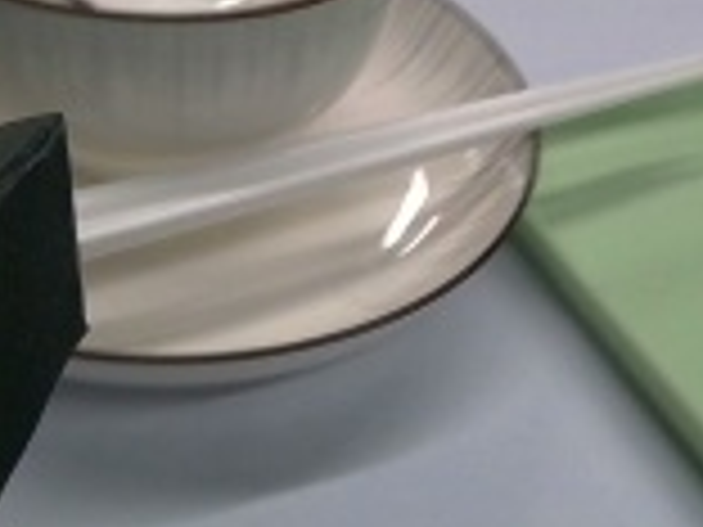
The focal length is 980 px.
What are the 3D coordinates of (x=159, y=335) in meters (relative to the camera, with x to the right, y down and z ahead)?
(-0.042, 0.015, 0.217)

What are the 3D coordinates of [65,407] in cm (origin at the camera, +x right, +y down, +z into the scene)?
(-6.1, 3.0, 21.2)

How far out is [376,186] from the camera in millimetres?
256

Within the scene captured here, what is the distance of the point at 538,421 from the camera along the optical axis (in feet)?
0.733

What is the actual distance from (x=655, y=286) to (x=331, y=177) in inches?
3.70

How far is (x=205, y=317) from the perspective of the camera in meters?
0.222

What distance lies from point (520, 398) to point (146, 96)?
0.107 m

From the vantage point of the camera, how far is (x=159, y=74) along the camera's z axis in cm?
18.5

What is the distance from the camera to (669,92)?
0.300 meters

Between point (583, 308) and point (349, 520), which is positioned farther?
point (583, 308)

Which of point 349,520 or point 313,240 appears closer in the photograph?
point 349,520

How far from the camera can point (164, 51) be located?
0.182 meters

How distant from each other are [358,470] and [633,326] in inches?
3.20

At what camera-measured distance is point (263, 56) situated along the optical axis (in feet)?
0.626

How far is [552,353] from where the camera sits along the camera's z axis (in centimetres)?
23.7

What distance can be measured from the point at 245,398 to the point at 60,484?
0.042 m

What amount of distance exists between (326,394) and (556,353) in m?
0.057

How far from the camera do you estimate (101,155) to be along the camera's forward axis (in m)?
0.205

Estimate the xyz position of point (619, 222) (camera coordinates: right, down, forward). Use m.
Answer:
(0.074, -0.011, 0.269)
